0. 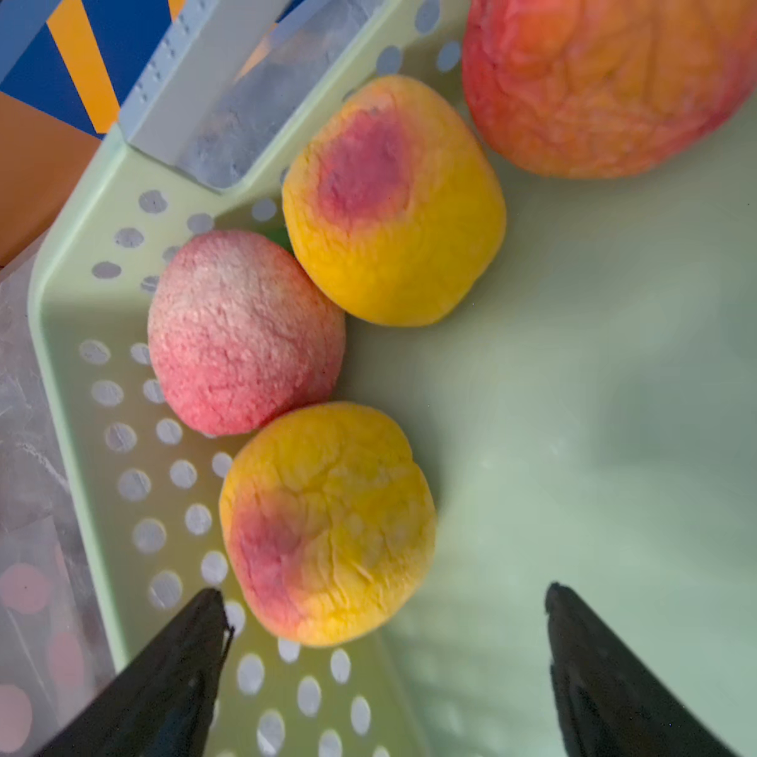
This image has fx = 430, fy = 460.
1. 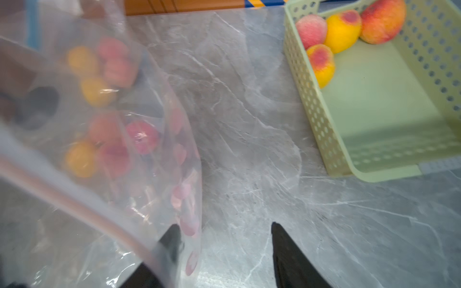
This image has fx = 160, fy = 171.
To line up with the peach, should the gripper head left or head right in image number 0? right
